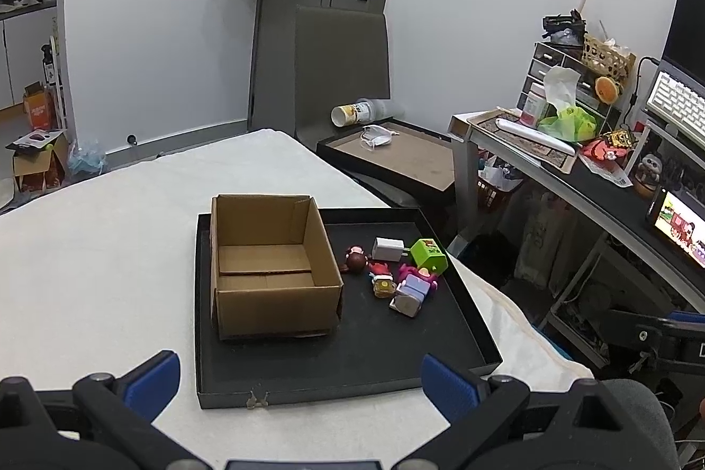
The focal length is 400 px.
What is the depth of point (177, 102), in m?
1.699
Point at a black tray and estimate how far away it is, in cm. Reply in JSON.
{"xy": [349, 363], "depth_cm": 50.1}
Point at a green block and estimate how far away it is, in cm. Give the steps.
Location: (430, 255)
Edges: (415, 241), (441, 273)
Size in the image = √((441 - 415)² + (273 - 241)²) = 41 px
True size ≈ 6.8 cm
Distance = focal length · true size / size in the image = 400 · 6.8 / 41 = 66.3 cm
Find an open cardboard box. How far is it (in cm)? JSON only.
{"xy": [272, 273], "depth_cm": 59.2}
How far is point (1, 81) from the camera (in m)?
1.842
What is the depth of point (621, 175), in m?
0.565
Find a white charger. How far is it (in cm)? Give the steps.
Location: (389, 250)
Edges: (371, 248), (404, 252)
Size in the image = √((404 - 371)² + (252 - 248)²) = 33 px
True size ≈ 5.7 cm
Distance = focal length · true size / size in the image = 400 · 5.7 / 33 = 69.1 cm
